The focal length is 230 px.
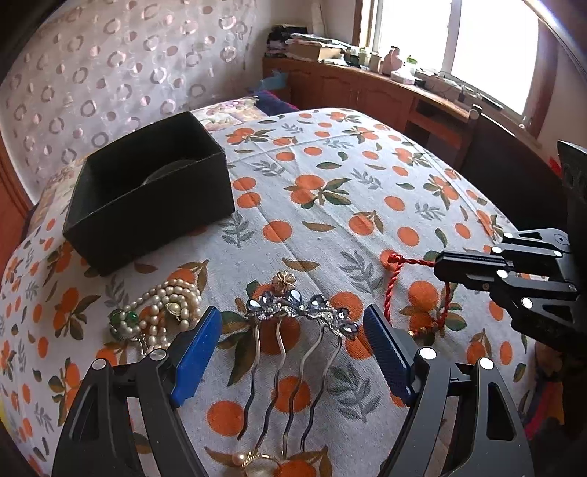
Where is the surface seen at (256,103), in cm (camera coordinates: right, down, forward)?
(-20.5, -83.6, 108.3)

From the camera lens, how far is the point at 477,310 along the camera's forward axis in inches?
5.11

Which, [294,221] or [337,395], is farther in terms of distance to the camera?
[294,221]

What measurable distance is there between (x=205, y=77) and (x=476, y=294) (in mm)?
2165

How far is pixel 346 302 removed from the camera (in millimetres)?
135

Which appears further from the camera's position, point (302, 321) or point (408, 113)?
point (408, 113)

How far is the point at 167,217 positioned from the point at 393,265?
16.3cm

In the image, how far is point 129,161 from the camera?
17.8 centimetres

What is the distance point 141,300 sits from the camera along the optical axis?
12.3 centimetres

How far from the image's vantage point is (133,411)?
0.08 m

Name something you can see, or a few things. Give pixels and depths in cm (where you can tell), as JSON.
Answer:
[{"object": "bracelet", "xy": [394, 283]}, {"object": "silver hair comb", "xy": [294, 312], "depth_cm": 11.9}, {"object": "pearl necklace", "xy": [165, 305]}, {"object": "black open box", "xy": [147, 191], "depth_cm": 11.4}, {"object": "wooden sideboard", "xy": [367, 92], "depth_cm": 107.0}]

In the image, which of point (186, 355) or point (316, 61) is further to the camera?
point (316, 61)

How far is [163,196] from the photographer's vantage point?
0.407 feet

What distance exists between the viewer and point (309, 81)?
1.36 meters

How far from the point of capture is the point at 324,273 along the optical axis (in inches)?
5.80

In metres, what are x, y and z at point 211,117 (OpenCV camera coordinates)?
(-0.411, -0.670, 0.951)

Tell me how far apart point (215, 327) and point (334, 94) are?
5.380 feet

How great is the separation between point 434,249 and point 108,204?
242 millimetres
